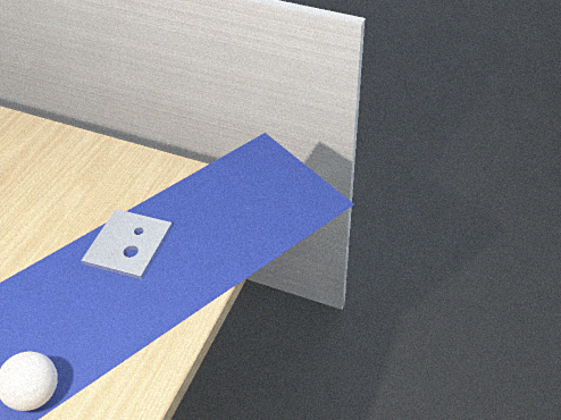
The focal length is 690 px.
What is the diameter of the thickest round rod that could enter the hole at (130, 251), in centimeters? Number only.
2.1
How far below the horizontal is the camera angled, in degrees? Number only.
48
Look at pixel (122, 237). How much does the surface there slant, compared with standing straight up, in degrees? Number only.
90
